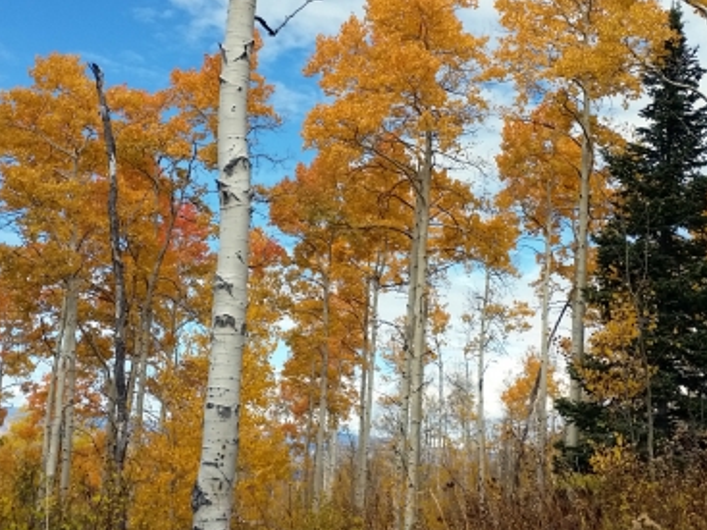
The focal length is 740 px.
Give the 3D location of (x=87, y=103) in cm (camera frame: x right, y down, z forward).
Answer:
(-507, -314, 1449)

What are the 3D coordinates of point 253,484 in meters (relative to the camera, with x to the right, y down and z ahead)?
(-1.66, 3.70, 13.17)

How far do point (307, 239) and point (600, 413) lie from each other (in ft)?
23.2

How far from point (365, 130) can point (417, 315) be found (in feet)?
9.74

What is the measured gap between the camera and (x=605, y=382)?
35.7ft

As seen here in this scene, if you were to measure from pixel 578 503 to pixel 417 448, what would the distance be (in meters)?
6.25

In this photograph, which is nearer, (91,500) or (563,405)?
(91,500)

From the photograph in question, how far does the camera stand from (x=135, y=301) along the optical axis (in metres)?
16.0

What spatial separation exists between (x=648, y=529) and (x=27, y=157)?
1379cm

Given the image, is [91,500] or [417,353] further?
[417,353]

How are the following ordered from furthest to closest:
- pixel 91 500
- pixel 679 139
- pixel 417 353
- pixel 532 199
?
1. pixel 532 199
2. pixel 679 139
3. pixel 417 353
4. pixel 91 500

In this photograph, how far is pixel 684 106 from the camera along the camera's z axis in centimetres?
1330

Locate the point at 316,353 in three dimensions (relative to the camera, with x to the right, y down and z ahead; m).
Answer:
(-0.91, 2.29, 19.97)

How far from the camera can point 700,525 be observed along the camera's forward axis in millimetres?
4257

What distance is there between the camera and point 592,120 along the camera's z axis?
41.4ft

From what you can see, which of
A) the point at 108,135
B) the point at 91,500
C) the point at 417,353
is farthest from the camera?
the point at 417,353

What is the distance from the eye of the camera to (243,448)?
1277 cm

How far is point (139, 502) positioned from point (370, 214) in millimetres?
6095

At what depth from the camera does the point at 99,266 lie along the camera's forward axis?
1591 centimetres

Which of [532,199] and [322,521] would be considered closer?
[322,521]

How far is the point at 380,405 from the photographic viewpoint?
2638 cm

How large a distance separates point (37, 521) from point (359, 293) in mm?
14743

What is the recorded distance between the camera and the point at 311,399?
2502 centimetres
